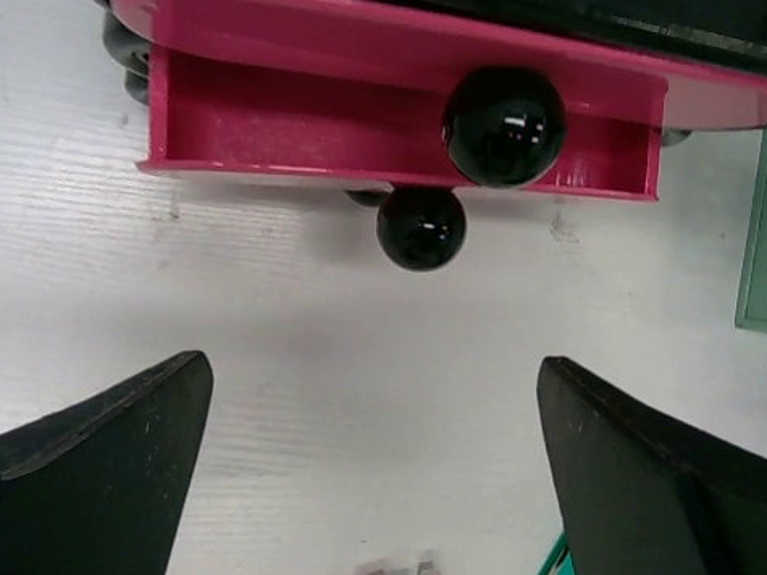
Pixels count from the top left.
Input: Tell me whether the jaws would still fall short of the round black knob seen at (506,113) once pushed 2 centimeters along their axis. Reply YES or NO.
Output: YES
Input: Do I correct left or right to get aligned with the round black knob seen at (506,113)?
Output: right
